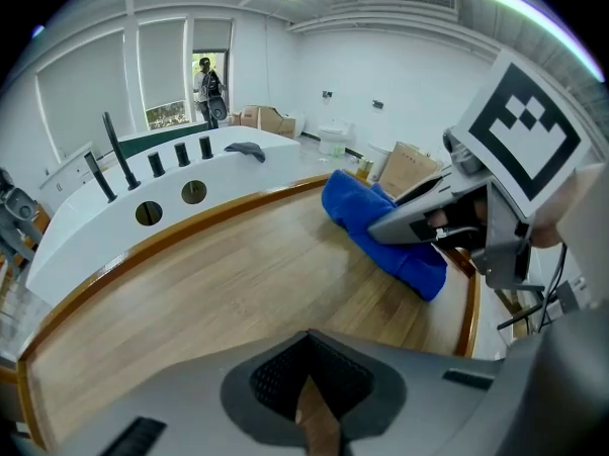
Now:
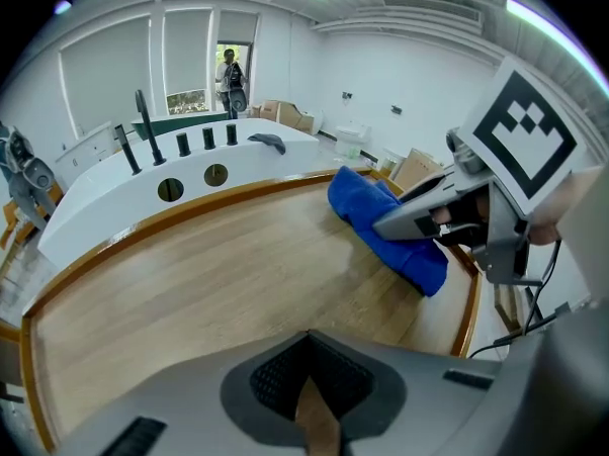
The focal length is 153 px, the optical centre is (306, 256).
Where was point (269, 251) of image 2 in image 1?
[228, 312]
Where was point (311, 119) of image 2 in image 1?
[292, 122]
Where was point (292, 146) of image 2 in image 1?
[272, 152]
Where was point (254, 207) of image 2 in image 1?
[210, 252]
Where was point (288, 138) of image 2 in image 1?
[268, 144]
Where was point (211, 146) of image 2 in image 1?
[186, 162]
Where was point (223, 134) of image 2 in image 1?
[196, 149]
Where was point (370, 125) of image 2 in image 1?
[353, 122]
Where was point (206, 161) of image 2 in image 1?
[182, 178]
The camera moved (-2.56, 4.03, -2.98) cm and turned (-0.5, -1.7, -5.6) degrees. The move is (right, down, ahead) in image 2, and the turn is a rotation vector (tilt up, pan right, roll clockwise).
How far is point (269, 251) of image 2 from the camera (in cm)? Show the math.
In image 1: (228, 312)
Lens distortion: too large to triangulate
Depth by eye ≈ 13.5 cm
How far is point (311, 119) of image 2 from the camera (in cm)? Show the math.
In image 1: (292, 122)
Lens distortion: too large to triangulate
Depth by eye ≈ 224.1 cm
